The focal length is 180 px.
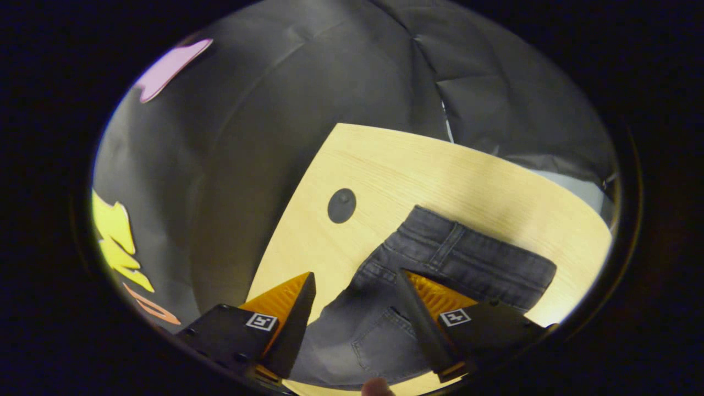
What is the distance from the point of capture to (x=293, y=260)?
316 millimetres

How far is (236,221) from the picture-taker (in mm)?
308

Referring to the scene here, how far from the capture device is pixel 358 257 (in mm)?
229

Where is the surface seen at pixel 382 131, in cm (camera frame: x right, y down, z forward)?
(4.9, -13.4, 26.7)

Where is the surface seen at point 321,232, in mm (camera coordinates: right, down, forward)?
(-52, 56, 288)

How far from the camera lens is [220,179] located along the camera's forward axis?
0.251 meters

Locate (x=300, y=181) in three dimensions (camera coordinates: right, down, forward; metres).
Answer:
(-0.114, -0.052, 0.368)

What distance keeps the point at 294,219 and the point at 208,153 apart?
0.226 meters

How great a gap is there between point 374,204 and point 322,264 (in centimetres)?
13.7

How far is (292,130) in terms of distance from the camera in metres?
0.304

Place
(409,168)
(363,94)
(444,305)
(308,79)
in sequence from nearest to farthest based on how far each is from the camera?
1. (444,305)
2. (409,168)
3. (308,79)
4. (363,94)

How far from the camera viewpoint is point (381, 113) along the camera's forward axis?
37.6 cm

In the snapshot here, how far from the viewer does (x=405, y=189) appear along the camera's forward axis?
21.4 centimetres

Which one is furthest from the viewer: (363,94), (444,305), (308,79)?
(363,94)

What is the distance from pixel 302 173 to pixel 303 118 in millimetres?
135

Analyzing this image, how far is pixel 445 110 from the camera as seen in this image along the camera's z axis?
1.772ft

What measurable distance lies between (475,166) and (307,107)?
0.313m

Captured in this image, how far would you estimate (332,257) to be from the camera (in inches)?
10.13

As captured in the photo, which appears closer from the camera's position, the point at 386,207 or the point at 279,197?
the point at 386,207

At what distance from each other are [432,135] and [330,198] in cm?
52.1

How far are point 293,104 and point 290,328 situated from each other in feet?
1.200

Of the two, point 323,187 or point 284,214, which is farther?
point 284,214

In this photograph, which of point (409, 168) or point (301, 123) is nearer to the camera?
point (409, 168)
